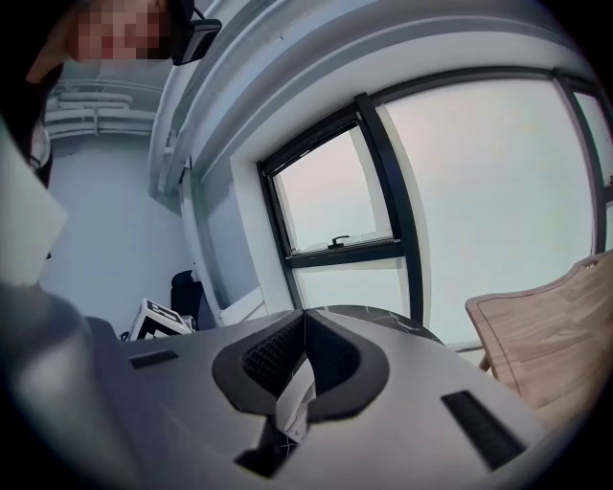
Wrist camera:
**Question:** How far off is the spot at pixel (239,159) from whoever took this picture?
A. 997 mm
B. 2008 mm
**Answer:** A.

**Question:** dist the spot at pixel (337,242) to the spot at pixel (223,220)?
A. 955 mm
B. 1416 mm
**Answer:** A.

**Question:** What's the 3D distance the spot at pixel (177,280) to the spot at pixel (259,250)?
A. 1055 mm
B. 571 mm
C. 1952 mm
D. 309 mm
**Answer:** A.

